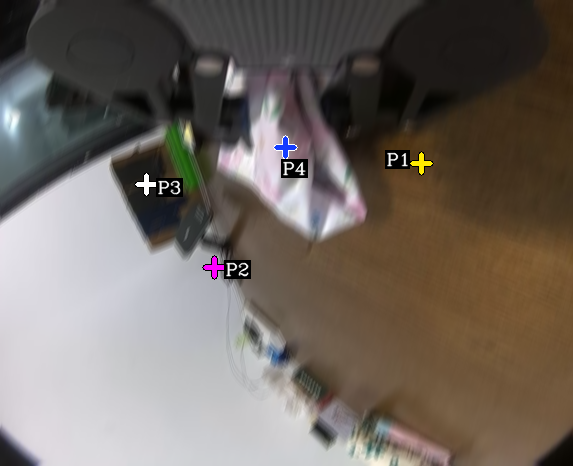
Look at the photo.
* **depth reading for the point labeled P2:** 43.3in
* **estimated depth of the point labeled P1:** 4.7in
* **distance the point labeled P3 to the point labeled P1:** 37.6in
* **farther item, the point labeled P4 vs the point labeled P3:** The point labeled P3
